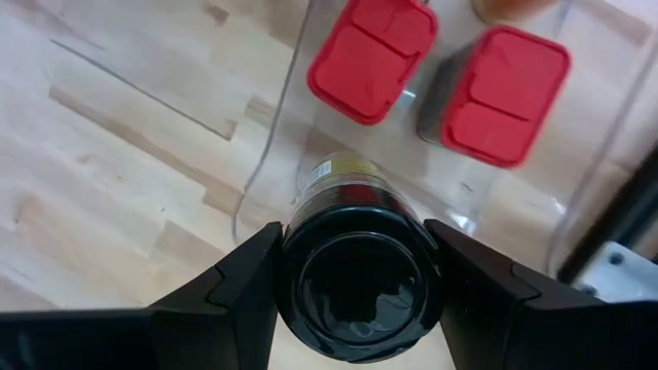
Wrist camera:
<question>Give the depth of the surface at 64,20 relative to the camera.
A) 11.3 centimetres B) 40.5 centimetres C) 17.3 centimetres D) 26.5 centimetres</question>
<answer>D</answer>
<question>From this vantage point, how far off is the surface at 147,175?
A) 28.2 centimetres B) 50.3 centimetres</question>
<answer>A</answer>
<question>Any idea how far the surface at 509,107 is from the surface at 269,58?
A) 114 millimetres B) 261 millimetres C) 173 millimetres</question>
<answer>C</answer>
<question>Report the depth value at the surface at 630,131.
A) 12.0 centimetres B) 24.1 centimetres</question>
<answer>B</answer>
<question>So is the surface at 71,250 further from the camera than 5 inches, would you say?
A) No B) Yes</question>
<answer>B</answer>
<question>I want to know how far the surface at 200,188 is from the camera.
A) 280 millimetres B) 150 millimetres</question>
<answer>A</answer>
